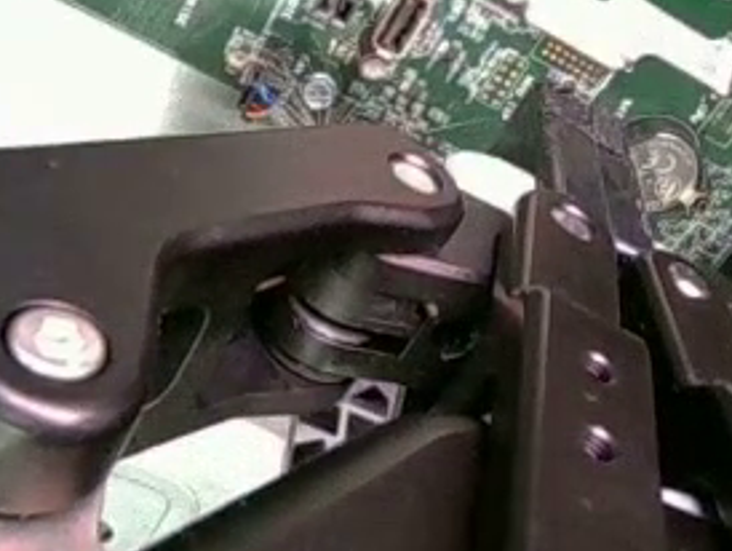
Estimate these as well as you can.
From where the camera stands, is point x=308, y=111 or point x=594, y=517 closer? point x=594, y=517
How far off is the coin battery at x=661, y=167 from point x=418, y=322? 126 mm
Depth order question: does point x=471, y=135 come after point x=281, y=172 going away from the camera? yes
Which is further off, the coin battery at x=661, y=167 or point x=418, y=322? the coin battery at x=661, y=167
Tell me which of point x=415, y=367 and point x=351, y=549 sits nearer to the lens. point x=351, y=549
